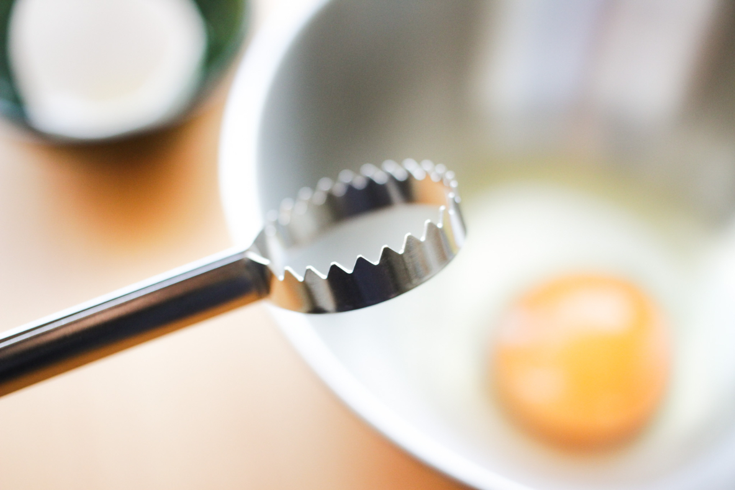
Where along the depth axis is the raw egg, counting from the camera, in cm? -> Estimated at 20.5 centimetres.
